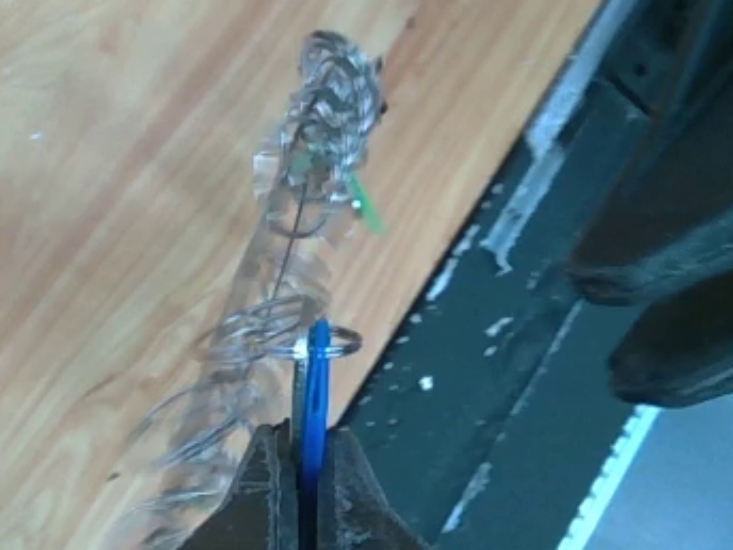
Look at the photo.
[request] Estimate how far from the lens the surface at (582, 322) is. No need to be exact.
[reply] 42 centimetres
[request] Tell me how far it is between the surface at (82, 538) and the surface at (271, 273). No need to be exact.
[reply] 13 centimetres
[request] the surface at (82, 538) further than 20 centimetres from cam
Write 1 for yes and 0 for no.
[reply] 1
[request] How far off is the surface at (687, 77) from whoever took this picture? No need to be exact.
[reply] 15 centimetres
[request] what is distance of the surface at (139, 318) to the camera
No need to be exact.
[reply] 35 centimetres
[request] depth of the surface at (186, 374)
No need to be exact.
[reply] 36 centimetres
